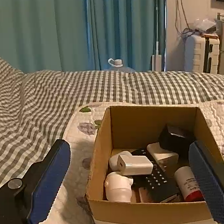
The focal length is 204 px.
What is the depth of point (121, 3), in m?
2.16
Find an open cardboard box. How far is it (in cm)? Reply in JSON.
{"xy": [149, 214], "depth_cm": 20.6}
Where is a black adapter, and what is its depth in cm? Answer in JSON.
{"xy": [174, 136], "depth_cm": 36.7}
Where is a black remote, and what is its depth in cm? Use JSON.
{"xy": [159, 183], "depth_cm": 30.9}
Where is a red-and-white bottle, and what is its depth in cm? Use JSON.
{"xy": [187, 183], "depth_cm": 30.2}
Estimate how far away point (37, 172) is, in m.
0.08
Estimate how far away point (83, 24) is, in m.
2.18
